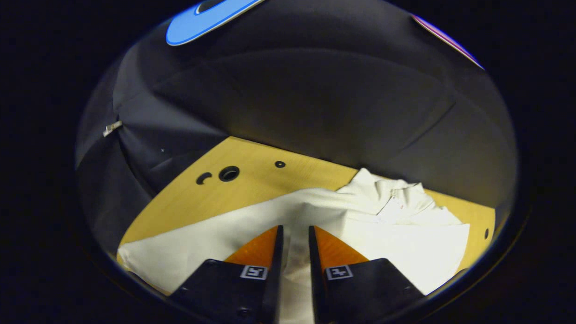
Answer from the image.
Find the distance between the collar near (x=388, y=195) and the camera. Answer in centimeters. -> about 22.6 centimeters
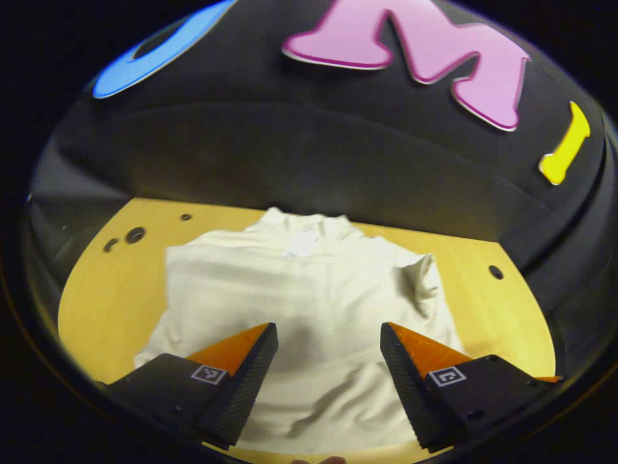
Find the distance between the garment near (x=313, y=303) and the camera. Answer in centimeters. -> about 27.4 centimeters
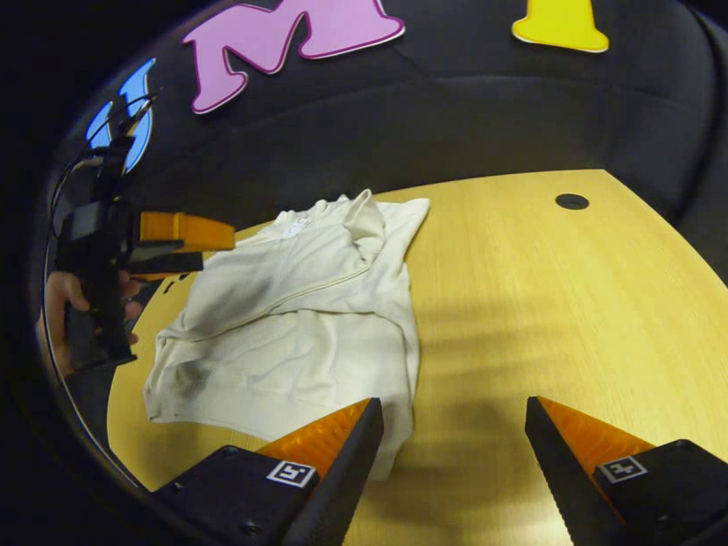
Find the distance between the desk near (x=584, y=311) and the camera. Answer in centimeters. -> about 20.8 centimeters
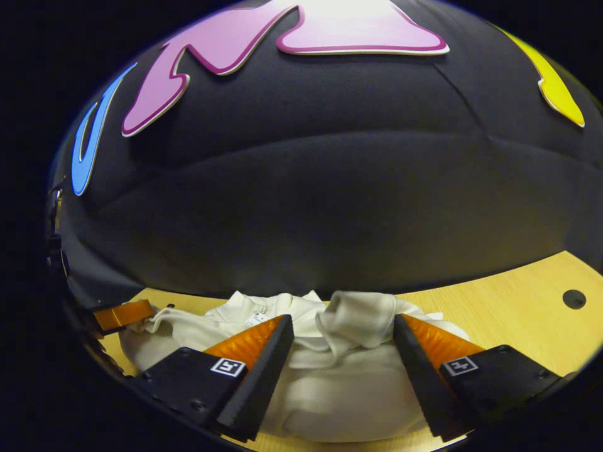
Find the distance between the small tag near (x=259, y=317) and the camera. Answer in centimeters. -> about 25.6 centimeters
